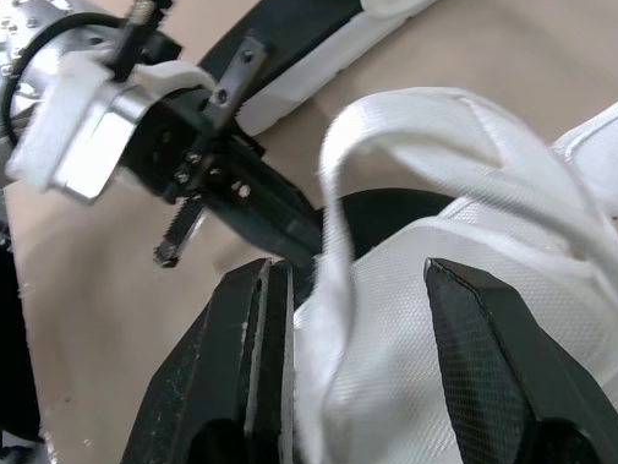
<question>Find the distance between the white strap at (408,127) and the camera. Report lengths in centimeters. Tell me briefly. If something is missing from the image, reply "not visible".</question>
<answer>The distance between the lens and the white strap at (408,127) is 9.0 cm.</answer>
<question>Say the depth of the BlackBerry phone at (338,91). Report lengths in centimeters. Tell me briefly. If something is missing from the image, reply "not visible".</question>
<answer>not visible</answer>
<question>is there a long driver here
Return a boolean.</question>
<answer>false</answer>
